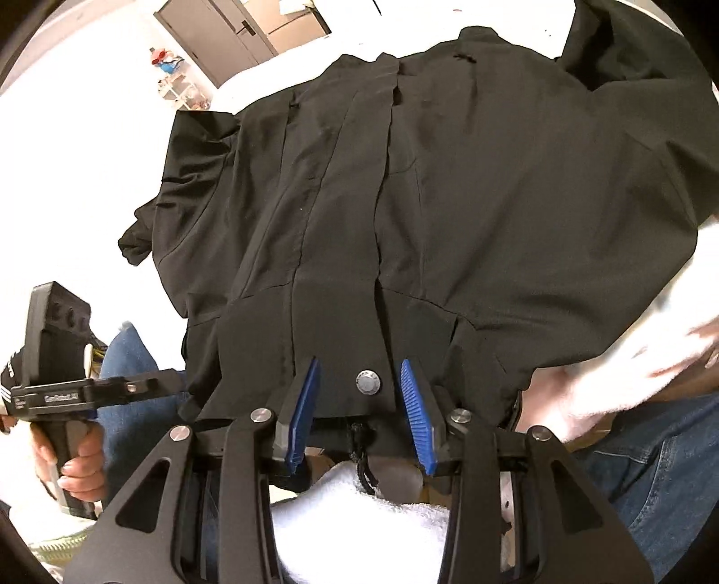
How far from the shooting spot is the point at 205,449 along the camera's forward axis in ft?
0.206

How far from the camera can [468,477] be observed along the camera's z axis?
5.1 centimetres

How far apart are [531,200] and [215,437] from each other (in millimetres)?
214

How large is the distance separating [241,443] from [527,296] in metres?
0.159

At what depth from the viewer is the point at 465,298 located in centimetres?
16.1

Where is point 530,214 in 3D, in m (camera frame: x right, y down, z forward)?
(0.115, -0.054, 0.153)

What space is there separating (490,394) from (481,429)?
7.8 cm

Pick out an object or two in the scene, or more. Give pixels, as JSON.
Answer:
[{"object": "drawcord", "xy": [359, 444]}, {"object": "snap", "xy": [367, 382]}, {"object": "white towel", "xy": [359, 526]}, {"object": "white bed", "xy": [81, 148]}, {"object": "black jacket", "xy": [427, 202]}, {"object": "sleeve", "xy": [148, 224]}]

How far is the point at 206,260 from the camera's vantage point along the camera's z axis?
0.269m

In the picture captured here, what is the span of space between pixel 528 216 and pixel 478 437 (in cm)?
15.1

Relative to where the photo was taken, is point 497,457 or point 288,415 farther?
point 288,415

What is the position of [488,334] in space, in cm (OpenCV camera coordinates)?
(7.6, 2.2, 14.9)

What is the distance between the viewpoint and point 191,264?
0.892 ft

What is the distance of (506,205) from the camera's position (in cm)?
16.0

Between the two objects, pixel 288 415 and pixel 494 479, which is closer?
pixel 494 479

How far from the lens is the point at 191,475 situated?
0.050 metres

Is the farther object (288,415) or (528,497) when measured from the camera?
(288,415)

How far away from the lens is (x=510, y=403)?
0.130 m
